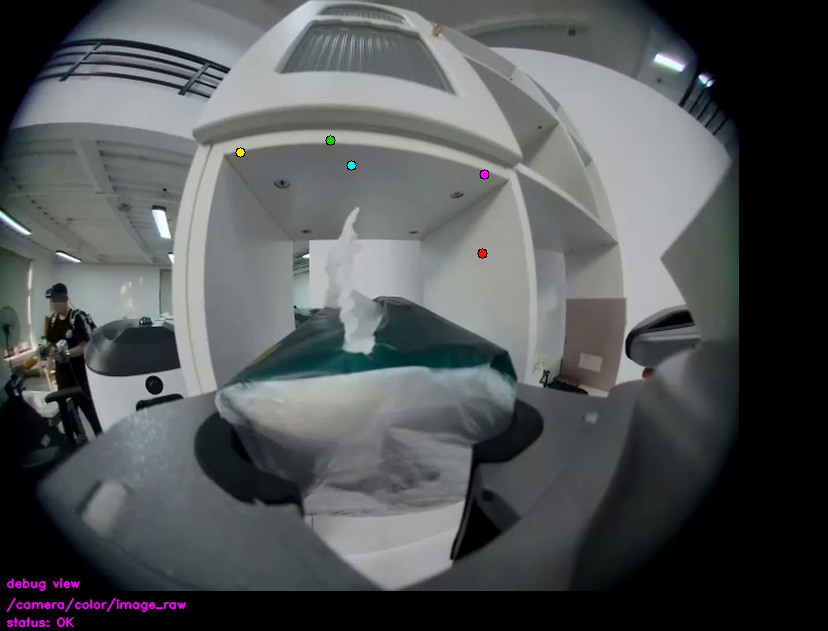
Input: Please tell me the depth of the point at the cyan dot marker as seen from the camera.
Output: about 12.6 cm
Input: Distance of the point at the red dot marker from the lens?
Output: about 18.4 cm
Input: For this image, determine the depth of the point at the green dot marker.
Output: about 9.9 cm
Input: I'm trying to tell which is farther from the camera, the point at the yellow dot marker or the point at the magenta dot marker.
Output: the point at the magenta dot marker
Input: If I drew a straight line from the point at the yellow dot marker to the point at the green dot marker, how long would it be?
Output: about 6.7 cm
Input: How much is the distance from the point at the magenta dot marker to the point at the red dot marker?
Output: about 8.8 cm
